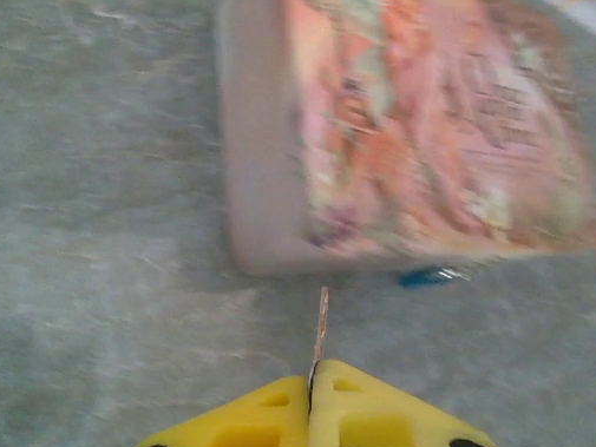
<question>Which has the larger depth value, the surface at (x=224, y=257) or the surface at (x=37, y=337)?
[A] the surface at (x=224, y=257)
[B] the surface at (x=37, y=337)</question>
<answer>[A] the surface at (x=224, y=257)</answer>
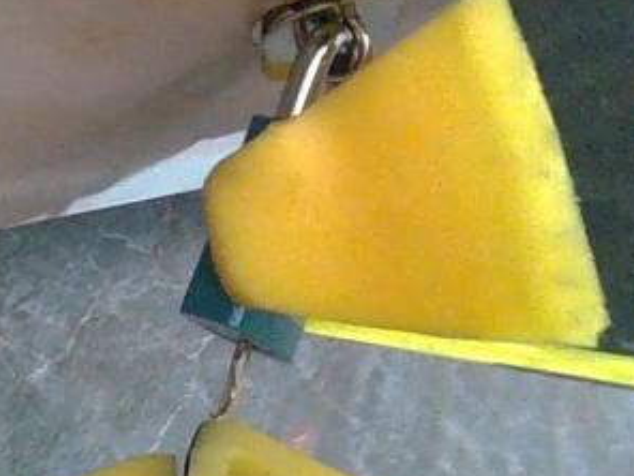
<question>Which has the larger depth value, the surface at (x=551, y=241) or the surface at (x=283, y=404)?
[A] the surface at (x=283, y=404)
[B] the surface at (x=551, y=241)</question>
<answer>[A] the surface at (x=283, y=404)</answer>
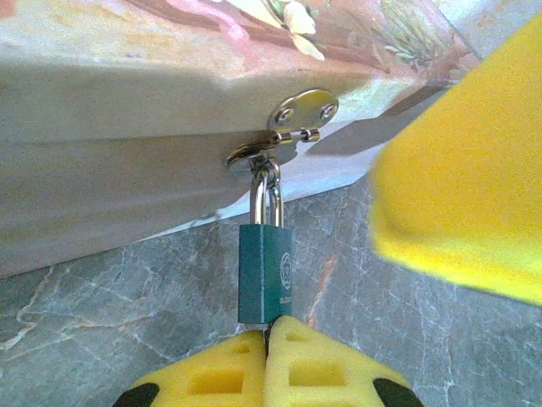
<question>Which has the larger depth value, the surface at (x=327, y=71) or the grey marbled tabletop at (x=96, y=290)?
[A] the surface at (x=327, y=71)
[B] the grey marbled tabletop at (x=96, y=290)</question>
<answer>[B] the grey marbled tabletop at (x=96, y=290)</answer>
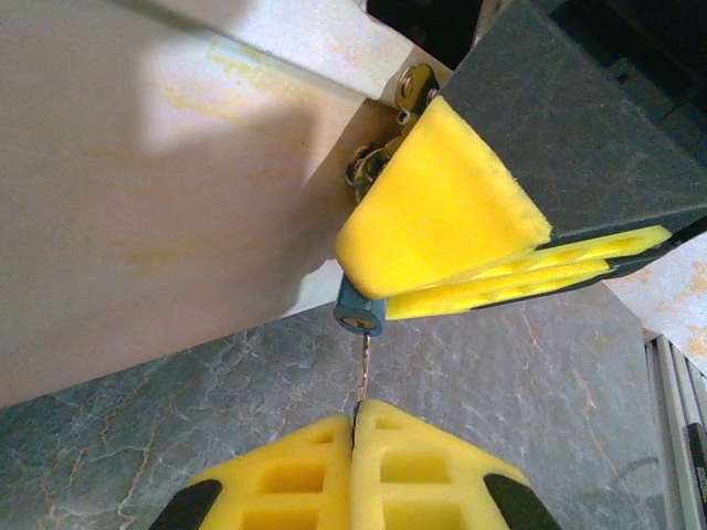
<question>Which has the larger depth value, the tabletop at (x=167, y=442) or the blue padlock at (x=356, y=309)?
[A] the tabletop
[B] the blue padlock</question>
<answer>[A] the tabletop</answer>
